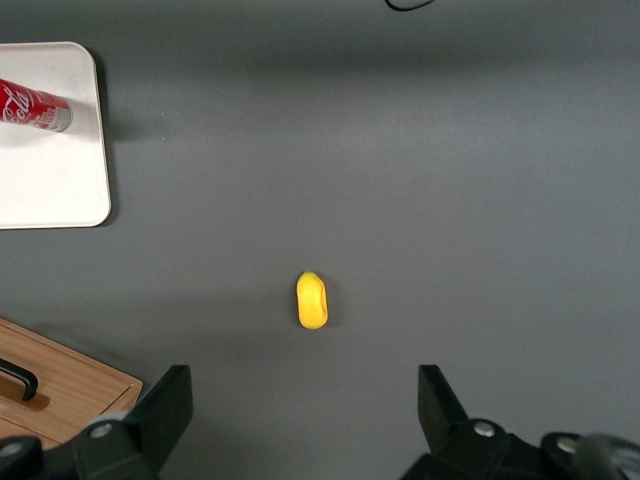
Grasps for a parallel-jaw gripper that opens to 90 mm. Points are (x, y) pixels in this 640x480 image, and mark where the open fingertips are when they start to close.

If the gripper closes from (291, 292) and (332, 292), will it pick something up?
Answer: Yes

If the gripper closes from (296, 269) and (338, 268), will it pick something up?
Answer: No

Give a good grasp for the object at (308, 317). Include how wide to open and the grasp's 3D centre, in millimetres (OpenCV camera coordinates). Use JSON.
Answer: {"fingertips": [[292, 298], [332, 298]], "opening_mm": 62, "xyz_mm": [-18, 88, 587]}

